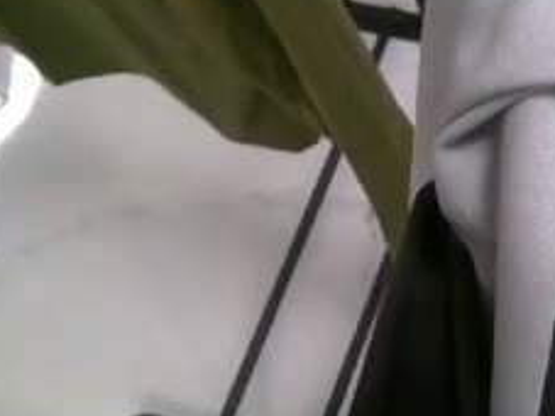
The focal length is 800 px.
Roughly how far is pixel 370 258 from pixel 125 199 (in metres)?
0.438

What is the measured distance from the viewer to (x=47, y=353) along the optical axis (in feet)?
4.281

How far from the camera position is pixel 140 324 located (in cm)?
126.6

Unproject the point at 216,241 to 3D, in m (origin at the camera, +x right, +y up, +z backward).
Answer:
(-0.088, -0.052, -1.272)

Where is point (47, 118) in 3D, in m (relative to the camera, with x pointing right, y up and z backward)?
(-0.391, 0.156, -1.476)

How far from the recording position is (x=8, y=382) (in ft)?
4.302

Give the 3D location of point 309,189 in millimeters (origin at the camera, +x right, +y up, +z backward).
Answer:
(55, 28, -1248)

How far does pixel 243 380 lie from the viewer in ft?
3.822

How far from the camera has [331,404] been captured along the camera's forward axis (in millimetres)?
1096

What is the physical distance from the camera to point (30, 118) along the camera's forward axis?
4.877ft

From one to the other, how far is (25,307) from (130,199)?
237 millimetres

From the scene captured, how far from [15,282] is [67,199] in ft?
0.515

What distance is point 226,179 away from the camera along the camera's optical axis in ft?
4.294

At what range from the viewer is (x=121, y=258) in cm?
132.3

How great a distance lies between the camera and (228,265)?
1248 mm
